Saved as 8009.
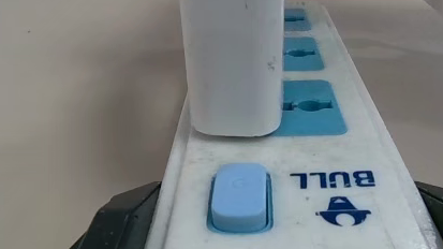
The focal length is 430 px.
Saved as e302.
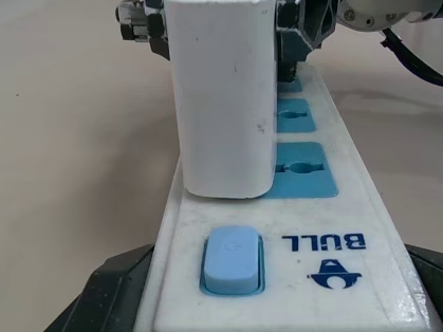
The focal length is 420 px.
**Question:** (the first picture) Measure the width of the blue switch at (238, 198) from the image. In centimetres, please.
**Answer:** approx. 1.2 centimetres

